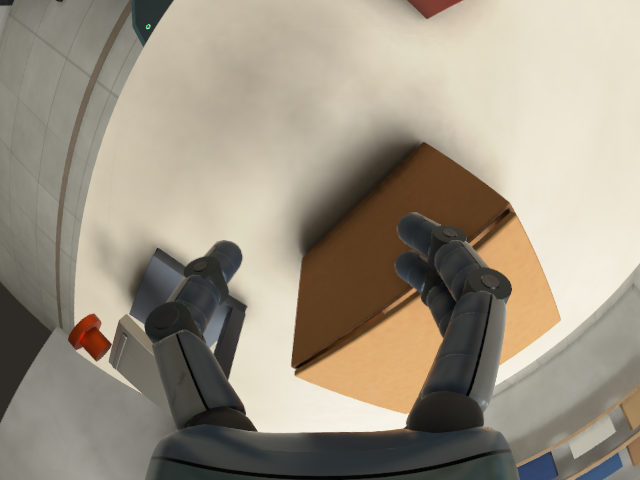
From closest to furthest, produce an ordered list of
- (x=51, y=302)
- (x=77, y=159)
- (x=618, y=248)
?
(x=618, y=248) → (x=77, y=159) → (x=51, y=302)

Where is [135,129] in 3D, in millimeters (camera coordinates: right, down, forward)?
(-193, -116, 221)

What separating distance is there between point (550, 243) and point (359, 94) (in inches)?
13.15

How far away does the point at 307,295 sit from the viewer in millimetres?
236

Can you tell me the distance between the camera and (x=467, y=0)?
151 millimetres

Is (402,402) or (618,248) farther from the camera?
(618,248)

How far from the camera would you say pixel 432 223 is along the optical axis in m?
0.10

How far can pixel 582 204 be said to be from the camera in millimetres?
254

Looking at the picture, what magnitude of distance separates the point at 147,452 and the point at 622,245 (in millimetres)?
3579

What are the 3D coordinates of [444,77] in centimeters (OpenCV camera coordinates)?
(11.3, -14.7, 19.7)

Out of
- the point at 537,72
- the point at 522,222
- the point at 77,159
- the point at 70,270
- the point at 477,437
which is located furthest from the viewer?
the point at 70,270

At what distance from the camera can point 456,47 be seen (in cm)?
18.0

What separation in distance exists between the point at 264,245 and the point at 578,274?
0.53 m

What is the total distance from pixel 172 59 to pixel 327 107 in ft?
0.51

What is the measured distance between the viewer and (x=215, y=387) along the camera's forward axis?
0.184 feet

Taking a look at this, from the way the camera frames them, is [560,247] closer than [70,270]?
Yes

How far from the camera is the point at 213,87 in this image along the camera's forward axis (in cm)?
20.5

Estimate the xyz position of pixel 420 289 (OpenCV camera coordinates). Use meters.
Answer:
(0.042, 0.021, 0.107)

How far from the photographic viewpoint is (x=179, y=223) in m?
0.28

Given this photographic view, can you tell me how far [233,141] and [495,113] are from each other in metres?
0.26

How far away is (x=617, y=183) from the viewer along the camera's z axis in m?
0.23

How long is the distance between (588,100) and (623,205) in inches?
9.11
